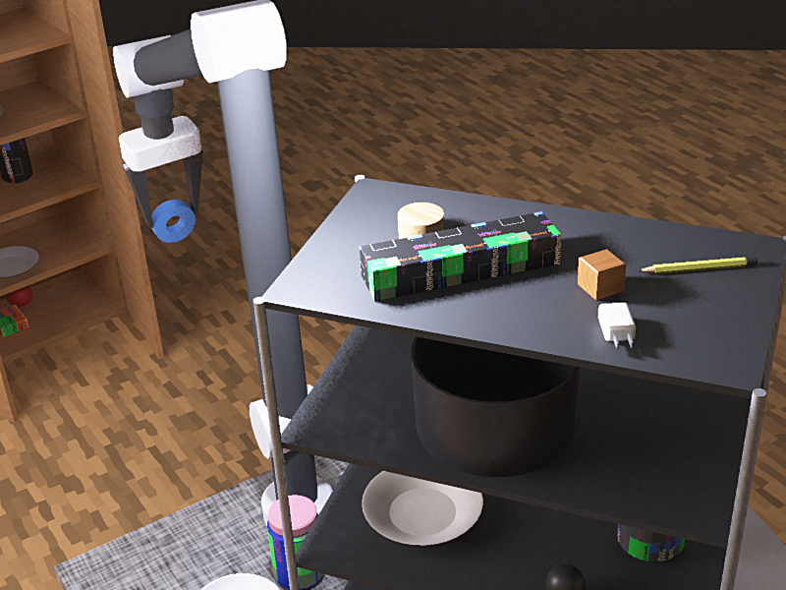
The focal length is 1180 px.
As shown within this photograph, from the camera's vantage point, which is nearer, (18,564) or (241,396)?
(18,564)

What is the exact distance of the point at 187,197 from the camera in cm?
372.4

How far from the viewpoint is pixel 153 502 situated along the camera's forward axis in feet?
8.45

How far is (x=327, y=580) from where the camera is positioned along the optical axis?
1548mm

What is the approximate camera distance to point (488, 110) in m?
4.16

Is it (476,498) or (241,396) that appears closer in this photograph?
(476,498)

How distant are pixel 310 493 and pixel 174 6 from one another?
136.90 inches

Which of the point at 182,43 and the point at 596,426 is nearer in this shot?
the point at 596,426

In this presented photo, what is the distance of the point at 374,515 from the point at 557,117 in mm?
2930

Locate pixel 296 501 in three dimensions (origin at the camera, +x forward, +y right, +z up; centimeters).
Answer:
(151.3, -12.4, -26.3)

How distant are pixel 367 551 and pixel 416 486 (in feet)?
0.37

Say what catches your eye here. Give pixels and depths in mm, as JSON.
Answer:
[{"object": "pencil", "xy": [701, 265], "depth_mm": 1139}, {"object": "plug", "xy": [617, 323], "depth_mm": 1048}]

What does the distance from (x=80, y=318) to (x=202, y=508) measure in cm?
160.5

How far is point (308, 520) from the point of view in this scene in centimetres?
148.3

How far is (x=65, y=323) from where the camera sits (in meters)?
3.13

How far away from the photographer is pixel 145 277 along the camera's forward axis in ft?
9.42

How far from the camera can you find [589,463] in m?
1.18

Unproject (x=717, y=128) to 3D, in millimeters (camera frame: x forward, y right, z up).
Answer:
(3976, 1092, 560)
